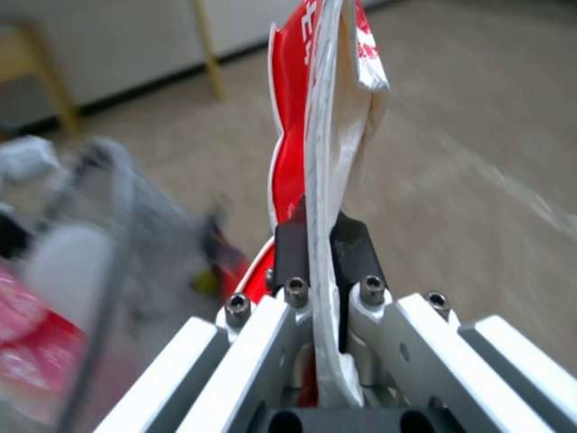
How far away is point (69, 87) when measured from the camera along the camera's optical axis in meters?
1.604

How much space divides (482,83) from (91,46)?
6.143 ft

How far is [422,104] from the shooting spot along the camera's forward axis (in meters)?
1.074

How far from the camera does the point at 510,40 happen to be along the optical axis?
4.213 ft

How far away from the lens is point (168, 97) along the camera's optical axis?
5.352ft

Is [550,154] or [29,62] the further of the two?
[29,62]

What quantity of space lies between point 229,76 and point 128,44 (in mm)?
562

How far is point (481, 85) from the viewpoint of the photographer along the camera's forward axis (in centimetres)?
107.9

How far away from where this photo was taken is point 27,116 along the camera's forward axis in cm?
154.8

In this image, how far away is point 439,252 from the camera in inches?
25.32

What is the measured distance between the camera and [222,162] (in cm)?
106.8

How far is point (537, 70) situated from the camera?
1.070m

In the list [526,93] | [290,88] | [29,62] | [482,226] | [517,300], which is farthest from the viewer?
[29,62]

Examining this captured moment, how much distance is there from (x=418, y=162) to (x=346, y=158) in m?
0.841

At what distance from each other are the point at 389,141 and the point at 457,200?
29.3 cm

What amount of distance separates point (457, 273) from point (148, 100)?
5.460 feet

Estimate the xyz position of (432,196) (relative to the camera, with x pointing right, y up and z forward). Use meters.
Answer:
(0.374, 0.041, 0.760)

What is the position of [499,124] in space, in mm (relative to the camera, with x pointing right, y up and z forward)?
(657, 218, 904)

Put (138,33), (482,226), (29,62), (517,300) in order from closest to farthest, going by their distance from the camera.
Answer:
1. (517,300)
2. (482,226)
3. (29,62)
4. (138,33)

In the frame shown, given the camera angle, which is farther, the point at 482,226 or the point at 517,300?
the point at 482,226

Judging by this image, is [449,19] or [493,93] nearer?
[493,93]

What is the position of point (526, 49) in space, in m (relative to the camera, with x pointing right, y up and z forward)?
(0.984, 0.521, 1.201)

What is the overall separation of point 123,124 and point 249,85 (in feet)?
2.165
